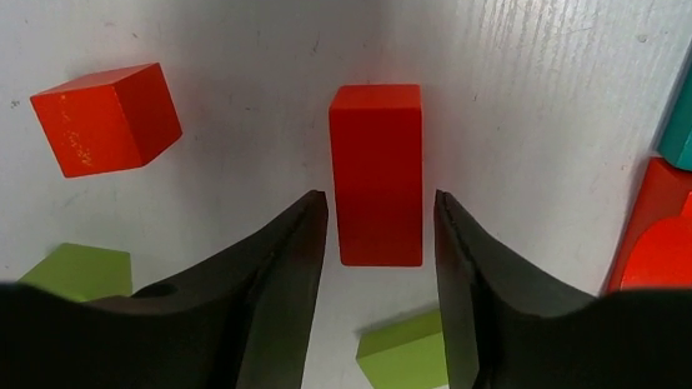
Q1. The red block @ (376,119) or the lime-green block @ (401,359) — which is the hand nearer to?
A1. the red block

